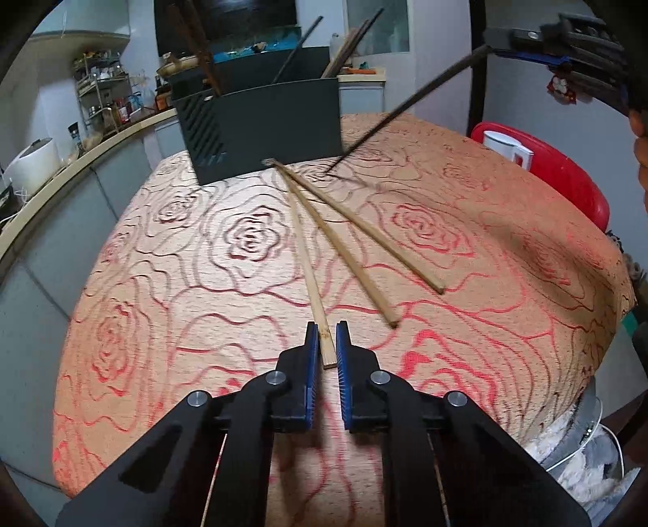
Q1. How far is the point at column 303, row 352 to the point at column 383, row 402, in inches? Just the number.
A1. 1.6

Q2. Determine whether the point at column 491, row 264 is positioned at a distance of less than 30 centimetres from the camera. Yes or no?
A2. yes

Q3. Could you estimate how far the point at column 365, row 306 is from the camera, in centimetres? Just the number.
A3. 14.5

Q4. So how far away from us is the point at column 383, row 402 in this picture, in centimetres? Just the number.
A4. 7.0

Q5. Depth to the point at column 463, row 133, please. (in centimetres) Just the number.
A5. 92.6

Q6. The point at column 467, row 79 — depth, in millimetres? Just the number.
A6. 727

